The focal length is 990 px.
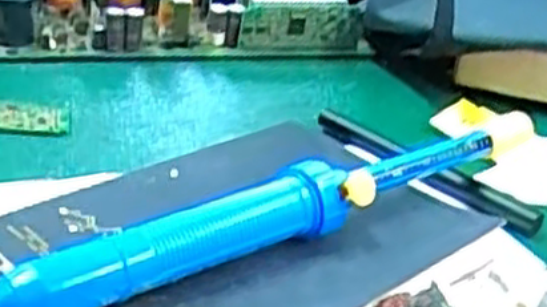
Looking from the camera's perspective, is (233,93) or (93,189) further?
(233,93)

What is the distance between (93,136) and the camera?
550 mm

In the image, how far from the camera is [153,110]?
0.591 metres

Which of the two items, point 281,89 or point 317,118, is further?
point 281,89

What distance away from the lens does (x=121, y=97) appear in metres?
0.598

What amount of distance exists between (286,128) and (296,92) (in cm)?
8.2

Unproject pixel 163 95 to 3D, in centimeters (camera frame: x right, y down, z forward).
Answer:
(-6.9, -3.6, 61.2)

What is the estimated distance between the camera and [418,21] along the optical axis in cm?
65.6

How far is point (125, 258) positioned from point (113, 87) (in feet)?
0.801

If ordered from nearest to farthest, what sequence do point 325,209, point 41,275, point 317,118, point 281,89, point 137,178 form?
point 41,275 → point 325,209 → point 137,178 → point 317,118 → point 281,89

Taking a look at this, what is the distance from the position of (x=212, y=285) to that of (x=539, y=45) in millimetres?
343

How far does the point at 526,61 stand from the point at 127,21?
10.40 inches

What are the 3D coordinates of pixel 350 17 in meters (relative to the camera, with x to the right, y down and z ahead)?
(0.054, -0.095, 0.703)

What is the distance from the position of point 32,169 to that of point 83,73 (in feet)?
0.515

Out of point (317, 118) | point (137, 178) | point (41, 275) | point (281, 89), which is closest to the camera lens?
point (41, 275)

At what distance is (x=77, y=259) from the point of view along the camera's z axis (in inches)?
14.58

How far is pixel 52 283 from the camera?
0.358 m

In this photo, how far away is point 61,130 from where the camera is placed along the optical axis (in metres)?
0.536

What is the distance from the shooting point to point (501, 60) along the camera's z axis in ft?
2.156

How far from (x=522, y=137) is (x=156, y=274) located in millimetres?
255

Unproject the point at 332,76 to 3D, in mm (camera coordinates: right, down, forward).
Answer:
(39, -52, 674)

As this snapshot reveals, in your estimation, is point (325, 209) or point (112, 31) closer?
point (325, 209)

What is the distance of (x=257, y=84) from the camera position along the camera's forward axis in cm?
65.3
